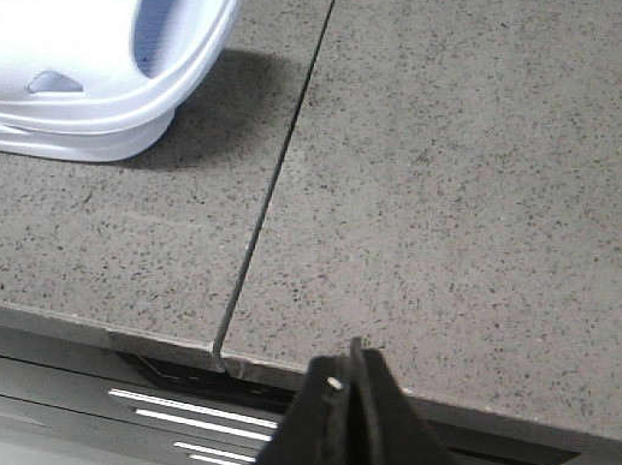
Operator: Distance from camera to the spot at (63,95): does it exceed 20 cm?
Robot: Yep
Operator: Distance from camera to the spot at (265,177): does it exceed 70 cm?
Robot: Nope
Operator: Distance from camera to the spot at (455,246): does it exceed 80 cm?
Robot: Nope
